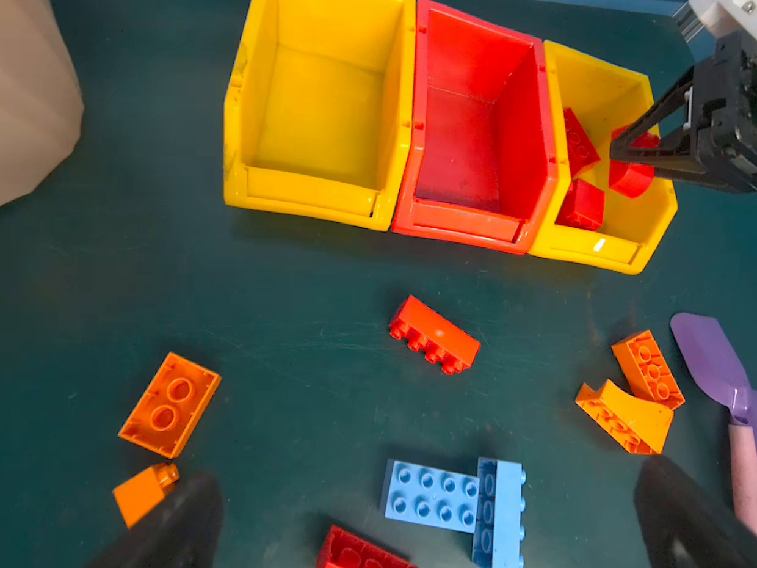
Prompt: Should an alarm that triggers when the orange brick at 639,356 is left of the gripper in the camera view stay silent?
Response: yes

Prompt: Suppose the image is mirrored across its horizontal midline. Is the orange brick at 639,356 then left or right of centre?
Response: right

